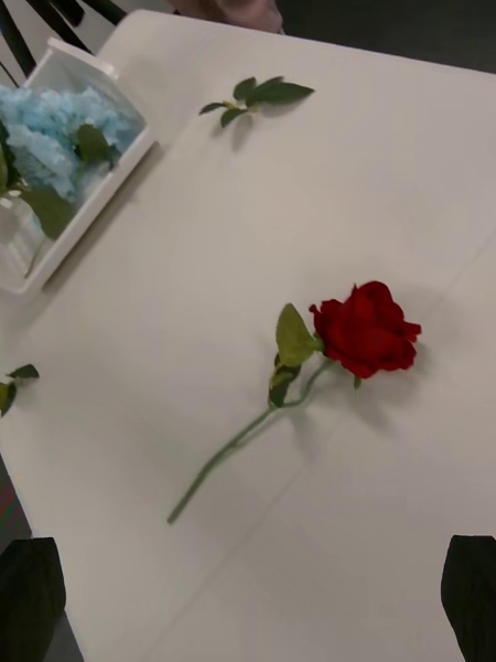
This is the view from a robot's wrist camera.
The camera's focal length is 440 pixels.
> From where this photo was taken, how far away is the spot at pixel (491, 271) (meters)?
It's 0.37 meters away.
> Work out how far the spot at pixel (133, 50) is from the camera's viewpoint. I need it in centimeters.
Estimated at 83 centimeters.
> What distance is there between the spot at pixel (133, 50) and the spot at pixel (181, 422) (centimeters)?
Roughly 74 centimeters.
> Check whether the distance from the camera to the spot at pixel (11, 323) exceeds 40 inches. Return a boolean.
false
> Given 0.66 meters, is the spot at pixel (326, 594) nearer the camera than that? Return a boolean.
true
